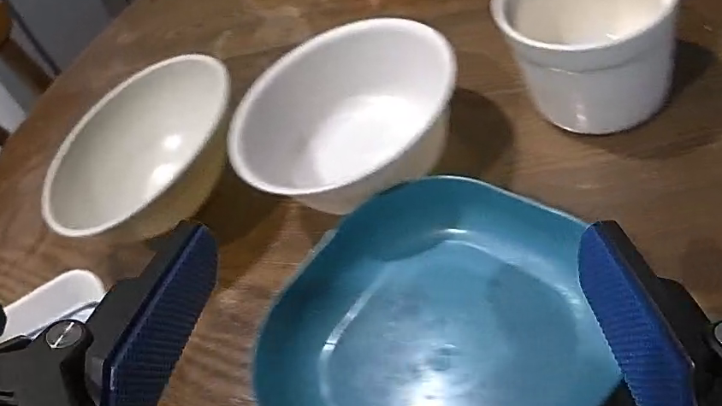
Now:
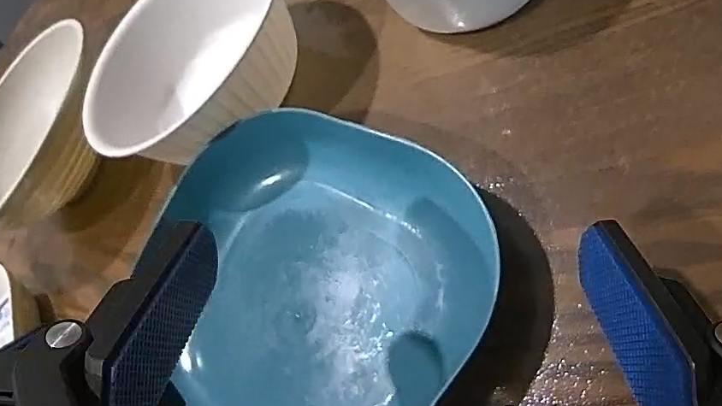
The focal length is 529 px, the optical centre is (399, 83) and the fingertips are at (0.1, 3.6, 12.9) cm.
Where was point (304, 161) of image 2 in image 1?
[458, 223]
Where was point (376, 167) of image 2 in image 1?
[531, 235]
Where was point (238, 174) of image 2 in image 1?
[391, 228]
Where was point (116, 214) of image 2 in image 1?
[231, 247]
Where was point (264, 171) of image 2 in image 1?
[420, 228]
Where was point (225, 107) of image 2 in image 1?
[396, 168]
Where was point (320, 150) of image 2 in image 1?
[477, 215]
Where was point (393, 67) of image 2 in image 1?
[530, 154]
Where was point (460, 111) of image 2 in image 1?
[593, 197]
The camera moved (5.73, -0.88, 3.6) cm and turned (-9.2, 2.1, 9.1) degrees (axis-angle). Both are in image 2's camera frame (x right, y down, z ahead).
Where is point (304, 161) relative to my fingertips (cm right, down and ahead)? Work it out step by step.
Same point in image 1: (458, 223)
Lens distortion: small
With the camera's turn undone = (458, 223) rotated by (9.2, -2.1, -9.1) degrees = (451, 126)
Disparity in x = 451 − 304 = 147 px
Pixels from centre = 451 − 399 = 52 px
Depth = (focal length × move right − pixels from centre × move ahead) / disparity = (529 × 5.73 − 52 × 3.6) / 147 = (3031.17 − 187.2) / 147 = 2843.97 / 147 = 19.3 cm
Right of the camera = (x − centre x) × depth / focal length = (304 − 399) × 19.3 / 529 = -3.5 cm
Down from the camera = (y − centre y) × depth / focal length = (161 − 83) × 19.3 / 529 = 2.8 cm
Offset = (right, down, depth) − fingertips = (-3.5, 2.8, 19.3) − (0.1, 3.6, 12.9) = (-3.6, -0.8, 6.4) cm
Is that point where the fingertips would close? no
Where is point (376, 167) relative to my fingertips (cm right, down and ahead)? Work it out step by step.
Same point in image 1: (531, 235)
Lens distortion: small
With the camera's turn undone = (531, 235) rotated by (9.2, -2.1, -9.1) degrees = (522, 126)
Disparity in x = 522 − 376 = 146 px
Pixels from centre = 522 − 399 = 123 px
Depth = (focal length × move right − pixels from centre × move ahead) / disparity = (529 × 5.73 − 123 × 3.6) / 146 = (3031.17 − 442.8) / 146 = 2588.37 / 146 = 17.7 cm
Right of the camera = (x − centre x) × depth / focal length = (376 − 399) × 17.7 / 529 = -0.8 cm
Down from the camera = (y − centre y) × depth / focal length = (167 − 83) × 17.7 / 529 = 2.8 cm
Offset = (right, down, depth) − fingertips = (-0.8, 2.8, 17.7) − (0.1, 3.6, 12.9) = (-0.9, -0.8, 4.8) cm
Is that point where the fingertips would close? no
